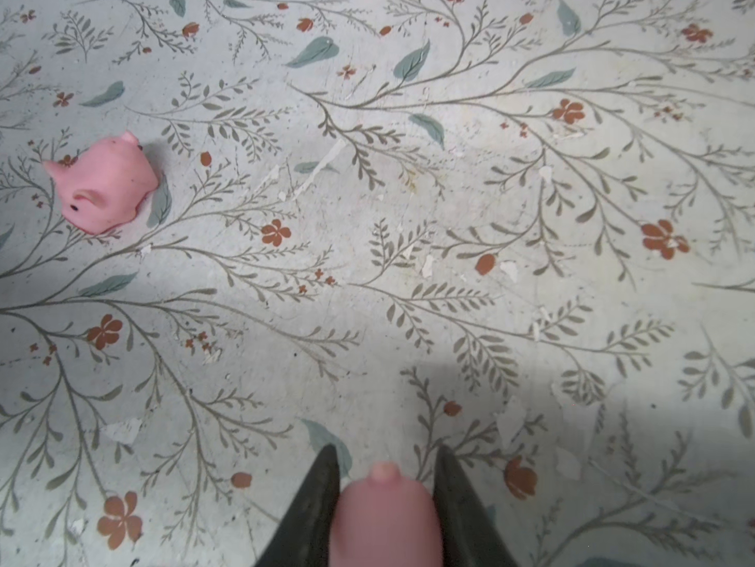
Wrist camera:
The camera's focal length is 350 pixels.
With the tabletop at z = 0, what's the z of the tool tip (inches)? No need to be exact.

2

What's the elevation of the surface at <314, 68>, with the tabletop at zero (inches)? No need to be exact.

0

